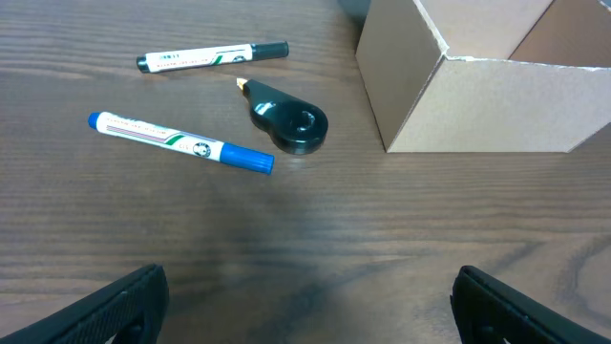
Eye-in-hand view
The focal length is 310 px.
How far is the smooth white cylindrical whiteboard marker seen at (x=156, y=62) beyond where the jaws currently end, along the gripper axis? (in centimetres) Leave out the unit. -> 21.2
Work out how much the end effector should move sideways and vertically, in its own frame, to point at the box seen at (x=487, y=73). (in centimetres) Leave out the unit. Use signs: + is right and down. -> (11.5, -4.3)
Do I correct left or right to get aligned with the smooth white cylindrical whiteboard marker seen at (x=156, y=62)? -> left
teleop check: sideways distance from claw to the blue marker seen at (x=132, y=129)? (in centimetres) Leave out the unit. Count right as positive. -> -12.7
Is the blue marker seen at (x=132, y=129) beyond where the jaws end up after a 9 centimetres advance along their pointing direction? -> Yes.
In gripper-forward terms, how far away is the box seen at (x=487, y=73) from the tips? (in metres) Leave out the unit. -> 0.134
